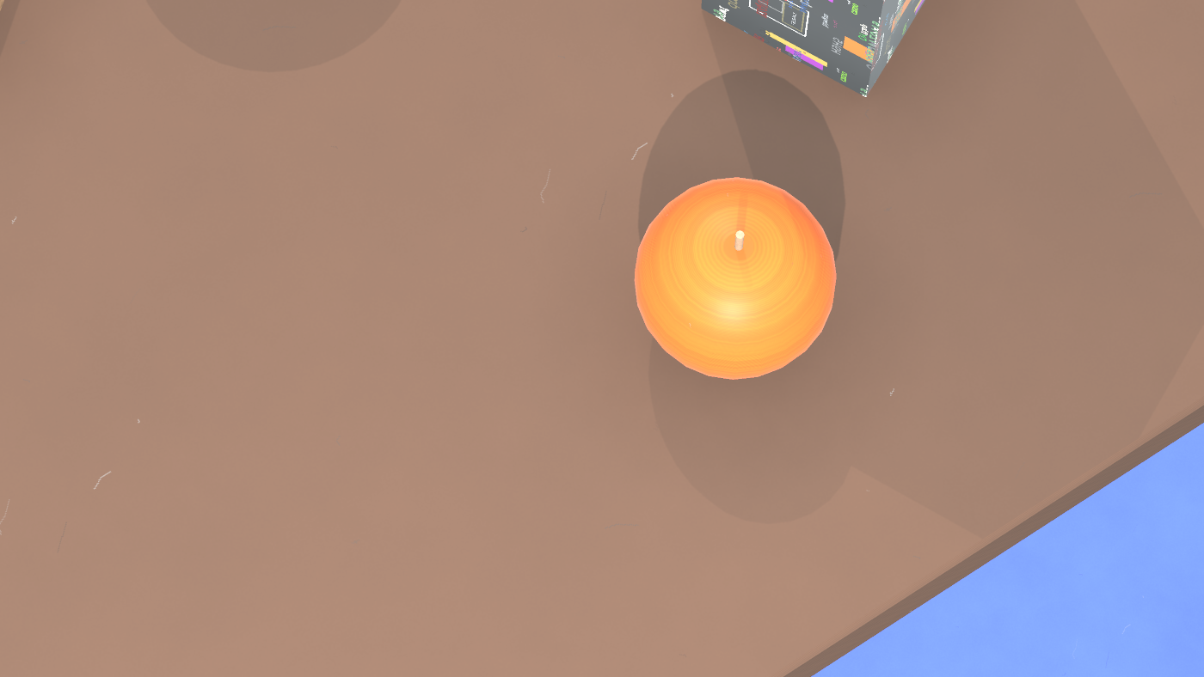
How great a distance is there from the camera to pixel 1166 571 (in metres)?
2.144

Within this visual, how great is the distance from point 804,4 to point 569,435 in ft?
0.492

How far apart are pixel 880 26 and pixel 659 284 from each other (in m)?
0.105

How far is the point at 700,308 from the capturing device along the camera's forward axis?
120.6cm

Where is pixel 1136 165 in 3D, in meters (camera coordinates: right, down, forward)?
(0.168, -0.054, 1.276)

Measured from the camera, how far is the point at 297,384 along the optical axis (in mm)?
1250

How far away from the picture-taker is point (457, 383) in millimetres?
1251

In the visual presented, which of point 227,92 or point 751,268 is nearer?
point 751,268

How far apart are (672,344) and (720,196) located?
47 millimetres

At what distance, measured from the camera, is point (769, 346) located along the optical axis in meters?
1.213

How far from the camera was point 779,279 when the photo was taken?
120.6 cm

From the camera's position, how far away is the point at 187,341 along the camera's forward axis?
125.5 centimetres

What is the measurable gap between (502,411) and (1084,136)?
204 mm

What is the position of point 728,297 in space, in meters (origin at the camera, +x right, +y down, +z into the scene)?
(0.038, -0.012, 1.204)

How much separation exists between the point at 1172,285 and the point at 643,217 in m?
0.166

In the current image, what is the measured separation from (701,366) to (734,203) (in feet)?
0.166

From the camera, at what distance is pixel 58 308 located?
1258mm

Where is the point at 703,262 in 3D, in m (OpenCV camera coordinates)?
(0.030, -0.023, 1.206)

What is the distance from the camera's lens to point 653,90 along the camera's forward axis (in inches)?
50.50
